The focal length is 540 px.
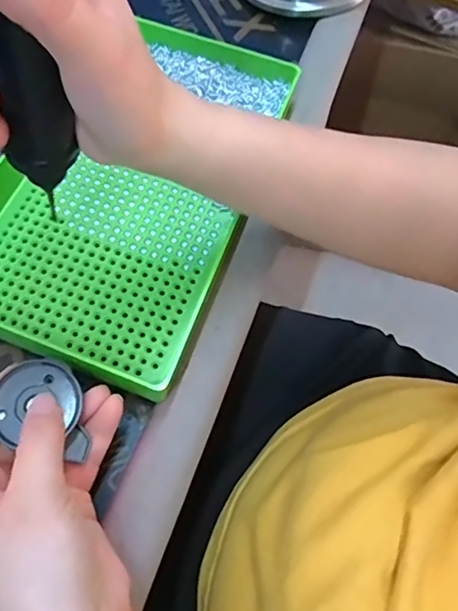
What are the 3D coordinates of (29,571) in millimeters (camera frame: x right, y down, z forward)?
(-75, 99, 205)

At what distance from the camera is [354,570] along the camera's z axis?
0.990ft

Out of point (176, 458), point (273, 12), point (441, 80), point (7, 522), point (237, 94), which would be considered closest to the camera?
point (7, 522)

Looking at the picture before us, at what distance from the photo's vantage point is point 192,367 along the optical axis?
0.994 feet

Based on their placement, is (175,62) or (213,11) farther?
(213,11)

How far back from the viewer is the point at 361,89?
1.183 metres

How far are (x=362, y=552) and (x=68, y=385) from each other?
18.2 centimetres

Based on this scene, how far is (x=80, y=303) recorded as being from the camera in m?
0.309

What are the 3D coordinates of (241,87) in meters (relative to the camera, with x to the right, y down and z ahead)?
(0.009, -0.154, 0.372)

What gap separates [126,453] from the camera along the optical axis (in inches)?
11.32

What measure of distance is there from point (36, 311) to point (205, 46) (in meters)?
0.218

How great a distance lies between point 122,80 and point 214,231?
16.6 centimetres

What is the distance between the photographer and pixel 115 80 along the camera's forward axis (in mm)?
173

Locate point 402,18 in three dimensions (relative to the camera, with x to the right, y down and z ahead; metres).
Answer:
(0.482, -0.800, 1.479)

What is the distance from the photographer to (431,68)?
1.058 m

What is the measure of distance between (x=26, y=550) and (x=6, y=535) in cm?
1.1

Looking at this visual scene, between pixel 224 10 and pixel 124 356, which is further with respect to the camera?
pixel 224 10

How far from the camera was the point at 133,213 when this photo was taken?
1.099 feet

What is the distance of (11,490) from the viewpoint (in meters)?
0.223

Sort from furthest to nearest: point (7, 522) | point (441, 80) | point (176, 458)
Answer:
point (441, 80) > point (176, 458) > point (7, 522)

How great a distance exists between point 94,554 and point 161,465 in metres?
0.062

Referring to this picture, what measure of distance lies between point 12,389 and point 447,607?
241 millimetres

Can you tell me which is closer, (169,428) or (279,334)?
(169,428)
